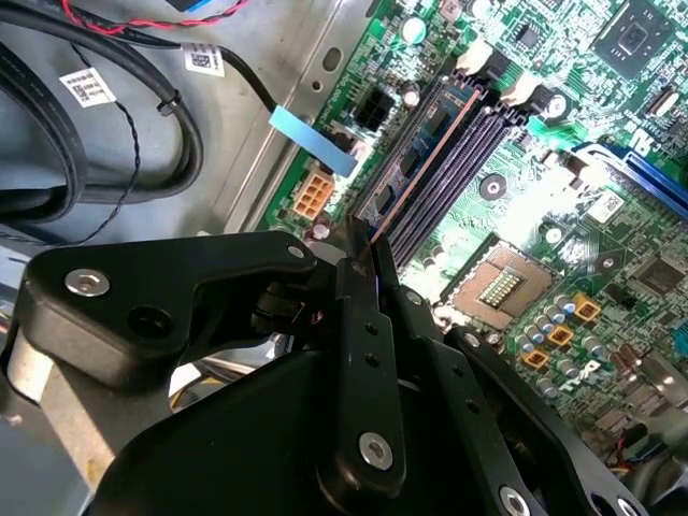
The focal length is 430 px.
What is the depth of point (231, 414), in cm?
6.7
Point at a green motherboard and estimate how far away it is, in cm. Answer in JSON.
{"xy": [545, 244], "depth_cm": 20.1}
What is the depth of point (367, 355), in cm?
8.4
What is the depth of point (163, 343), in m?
0.067
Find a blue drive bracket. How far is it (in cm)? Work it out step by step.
Location: (342, 163)
Edge pixels: (273, 113), (351, 170)
Size in pixels = √((351 - 273)² + (170 - 113)²) = 97 px
Real size ≈ 3.5 cm
Distance = focal length × real size / size in pixels = 430 × 3.5 / 97 = 15.5 cm
